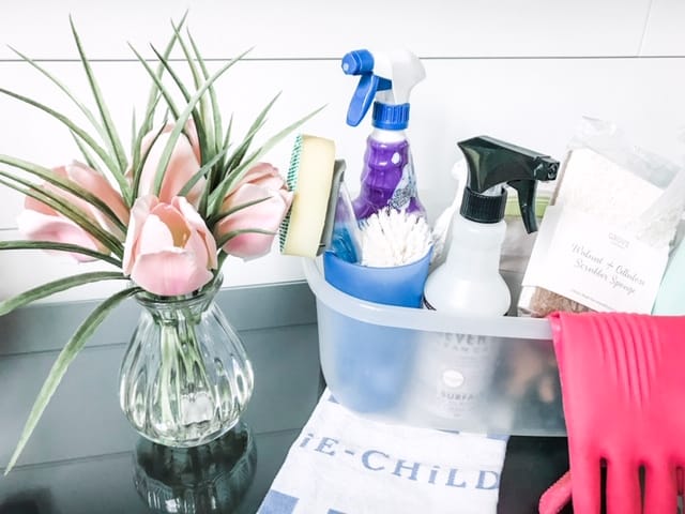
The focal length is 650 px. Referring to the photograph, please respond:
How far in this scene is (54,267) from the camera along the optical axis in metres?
0.69

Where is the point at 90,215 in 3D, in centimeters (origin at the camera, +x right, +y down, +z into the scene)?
(-18, -3, 46)

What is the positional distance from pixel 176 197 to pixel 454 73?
1.23 feet

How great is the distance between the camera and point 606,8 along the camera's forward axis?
687 millimetres

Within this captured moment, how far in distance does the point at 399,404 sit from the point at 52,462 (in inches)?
11.9

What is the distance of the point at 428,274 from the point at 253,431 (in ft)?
0.71

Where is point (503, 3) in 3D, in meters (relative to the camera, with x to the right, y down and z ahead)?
(0.16, -0.26, 0.66)

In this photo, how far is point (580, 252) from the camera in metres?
0.57

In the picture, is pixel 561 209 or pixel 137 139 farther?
pixel 561 209

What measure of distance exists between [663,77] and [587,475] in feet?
1.58

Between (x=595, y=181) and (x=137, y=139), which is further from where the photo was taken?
(x=595, y=181)

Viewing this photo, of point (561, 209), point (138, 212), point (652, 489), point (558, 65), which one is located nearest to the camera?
point (138, 212)

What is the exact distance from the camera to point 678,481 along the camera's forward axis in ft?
1.69

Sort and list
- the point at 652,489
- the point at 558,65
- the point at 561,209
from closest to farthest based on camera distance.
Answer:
1. the point at 652,489
2. the point at 561,209
3. the point at 558,65

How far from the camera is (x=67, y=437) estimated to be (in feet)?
1.91

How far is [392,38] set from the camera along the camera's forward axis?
2.16ft

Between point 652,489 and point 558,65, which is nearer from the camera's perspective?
point 652,489

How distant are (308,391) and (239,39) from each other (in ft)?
1.14

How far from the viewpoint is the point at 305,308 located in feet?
2.44

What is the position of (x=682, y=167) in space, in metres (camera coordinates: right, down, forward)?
(0.30, -0.08, 0.58)

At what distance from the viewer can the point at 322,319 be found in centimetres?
61

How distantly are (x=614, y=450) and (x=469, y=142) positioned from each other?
0.26m

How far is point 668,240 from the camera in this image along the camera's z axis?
0.59 meters
